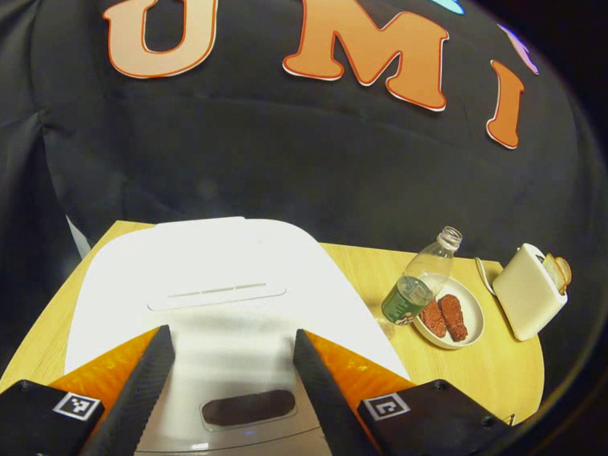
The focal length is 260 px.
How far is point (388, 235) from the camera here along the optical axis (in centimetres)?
66.5

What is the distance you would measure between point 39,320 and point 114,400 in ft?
1.42

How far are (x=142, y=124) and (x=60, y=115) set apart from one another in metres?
0.31

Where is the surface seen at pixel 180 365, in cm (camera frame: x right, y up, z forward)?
(-6.9, -9.6, 12.1)

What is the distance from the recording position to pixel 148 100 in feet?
1.44

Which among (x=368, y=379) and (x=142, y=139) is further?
(x=142, y=139)

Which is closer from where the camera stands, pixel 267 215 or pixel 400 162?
pixel 400 162

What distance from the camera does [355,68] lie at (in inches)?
16.27

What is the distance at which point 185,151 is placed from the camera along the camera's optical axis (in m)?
0.52

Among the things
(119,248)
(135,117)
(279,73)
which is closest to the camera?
(119,248)

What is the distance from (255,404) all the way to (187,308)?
9.1 cm

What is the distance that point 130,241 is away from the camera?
0.675ft

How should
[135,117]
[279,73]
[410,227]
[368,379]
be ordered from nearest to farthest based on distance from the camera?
[368,379] → [279,73] → [135,117] → [410,227]

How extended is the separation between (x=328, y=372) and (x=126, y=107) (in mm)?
681

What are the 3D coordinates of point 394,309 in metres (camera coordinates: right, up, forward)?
(0.136, -0.126, 0.335)

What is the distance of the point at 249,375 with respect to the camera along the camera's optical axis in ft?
0.42

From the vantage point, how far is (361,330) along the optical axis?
0.17 m

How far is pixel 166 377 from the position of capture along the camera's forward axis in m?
0.10

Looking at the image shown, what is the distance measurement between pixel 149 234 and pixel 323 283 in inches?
6.88

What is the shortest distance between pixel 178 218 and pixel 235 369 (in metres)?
0.62

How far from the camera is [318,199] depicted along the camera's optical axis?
603 mm

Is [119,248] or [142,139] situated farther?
[142,139]

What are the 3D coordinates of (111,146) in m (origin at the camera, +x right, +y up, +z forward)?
(-0.492, 0.266, 0.510)
